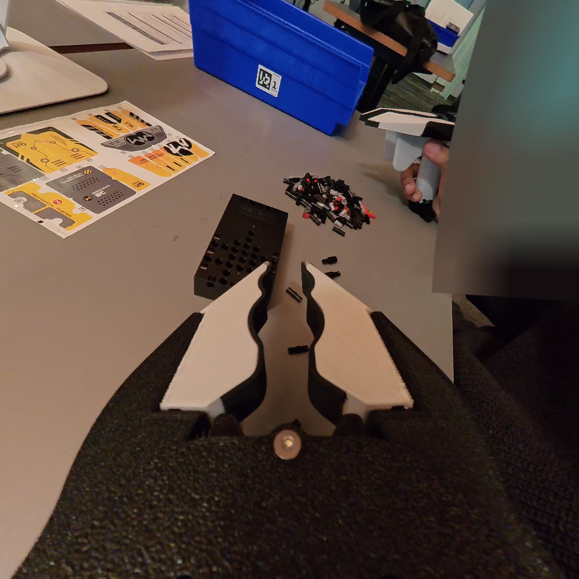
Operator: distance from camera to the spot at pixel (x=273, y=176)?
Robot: 31.3 cm
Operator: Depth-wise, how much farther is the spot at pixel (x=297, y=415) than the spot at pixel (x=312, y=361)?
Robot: 8.7 cm
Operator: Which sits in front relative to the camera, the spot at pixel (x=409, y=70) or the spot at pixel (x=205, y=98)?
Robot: the spot at pixel (x=205, y=98)
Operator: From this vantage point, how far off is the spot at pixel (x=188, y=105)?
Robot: 34.4 cm
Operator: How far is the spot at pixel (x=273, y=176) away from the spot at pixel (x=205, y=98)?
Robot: 19.2 cm
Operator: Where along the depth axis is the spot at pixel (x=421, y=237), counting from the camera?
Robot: 34.5 cm
